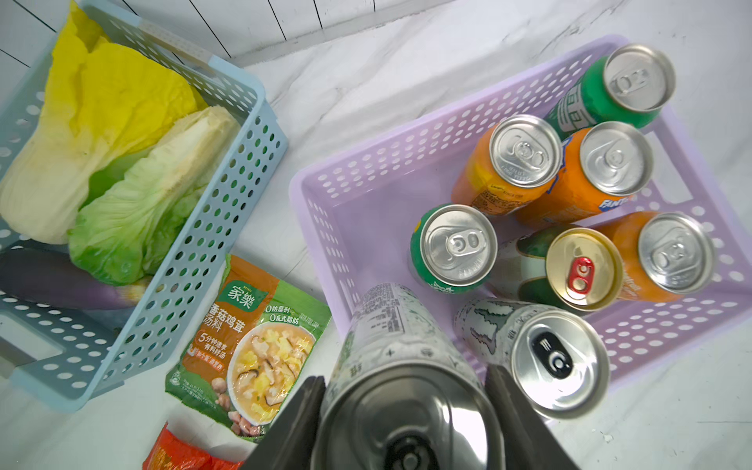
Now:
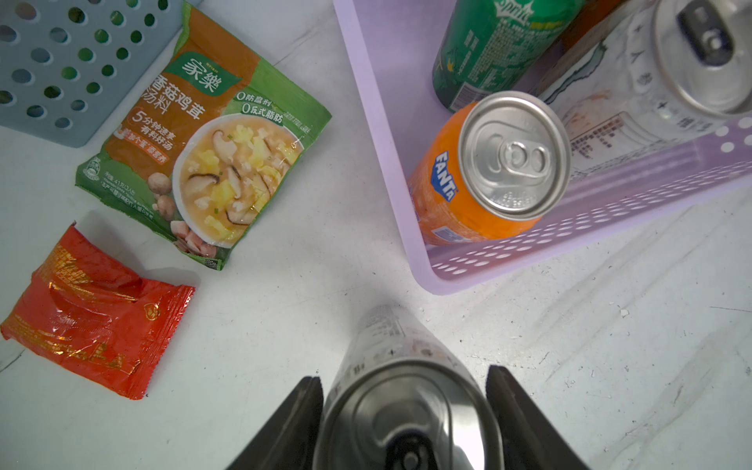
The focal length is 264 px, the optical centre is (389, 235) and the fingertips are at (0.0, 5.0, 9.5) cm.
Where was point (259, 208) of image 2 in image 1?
[288, 389]
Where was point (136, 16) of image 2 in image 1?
[198, 275]
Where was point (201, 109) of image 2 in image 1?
[242, 324]
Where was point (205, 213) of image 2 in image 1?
[251, 402]
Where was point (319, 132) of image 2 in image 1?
[325, 325]
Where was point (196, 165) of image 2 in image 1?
[242, 365]
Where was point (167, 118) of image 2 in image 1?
[221, 334]
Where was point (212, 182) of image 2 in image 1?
[253, 375]
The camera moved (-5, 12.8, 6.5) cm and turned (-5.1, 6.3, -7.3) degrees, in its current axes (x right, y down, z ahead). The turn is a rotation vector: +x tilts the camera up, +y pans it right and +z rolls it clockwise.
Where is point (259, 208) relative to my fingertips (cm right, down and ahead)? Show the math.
In image 1: (288, 389)
Lens distortion: small, but non-square pixels can throw off triangulation
Estimated depth ≈ 20.3 cm
Right of the camera = (x − centre x) × depth ÷ focal length = (259 − 389) × 20.3 ÷ 264 = -10.0 cm
Down from the camera = (y − centre y) × depth ÷ focal length = (208 − 235) × 20.3 ÷ 264 = -2.1 cm
From the fingertips = (right, down, depth) − fingertips = (-10.0, -2.1, 20.3) − (0.0, 5.0, 9.5) = (-10.0, -7.1, 10.8) cm
Between the fingers? no
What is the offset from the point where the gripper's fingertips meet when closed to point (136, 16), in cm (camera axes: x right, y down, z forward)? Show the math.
In image 1: (198, 275)
Lens distortion: small, but non-square pixels can throw off triangulation
Estimated depth ≈ 17.6 cm
Right of the camera ≈ -16.9 cm
Down from the camera ≈ -13.7 cm
From the fingertips = (right, down, depth) − fingertips = (-16.9, -13.7, 17.6) − (0.0, 5.0, 9.5) = (-16.9, -18.7, 8.1) cm
Between the fingers? no
